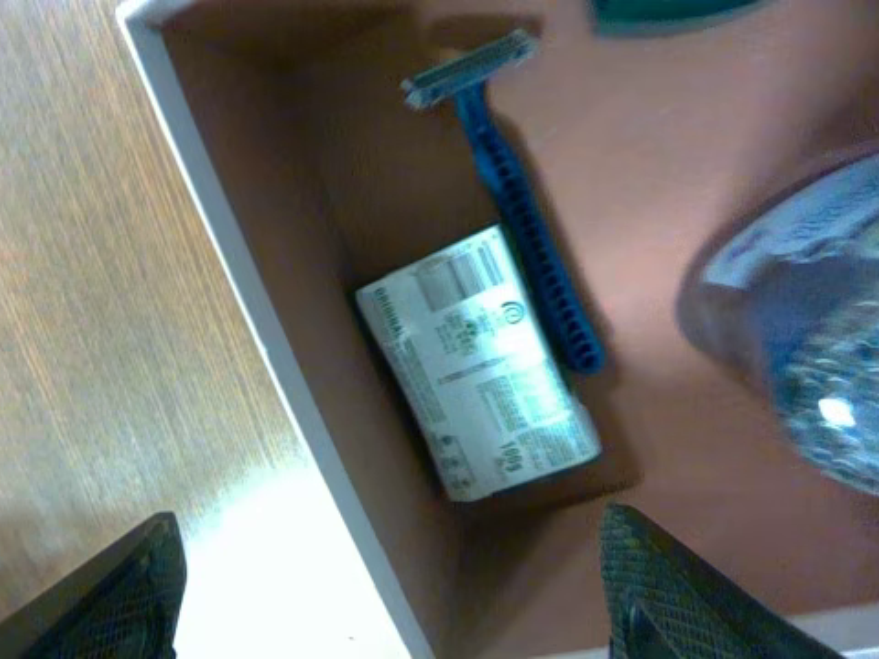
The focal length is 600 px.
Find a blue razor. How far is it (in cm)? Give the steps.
Location: (451, 81)
Endpoints: (464, 55), (604, 360)
Size in the image = √((604 - 464)² + (360 - 55)²) = 336 px
Physical size ≈ 11.4 cm
Distance = focal length × physical size / size in the image = 600 × 11.4 / 336 = 20.4 cm
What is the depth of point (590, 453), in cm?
20.1
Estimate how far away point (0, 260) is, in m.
0.265
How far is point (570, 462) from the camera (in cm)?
20.2
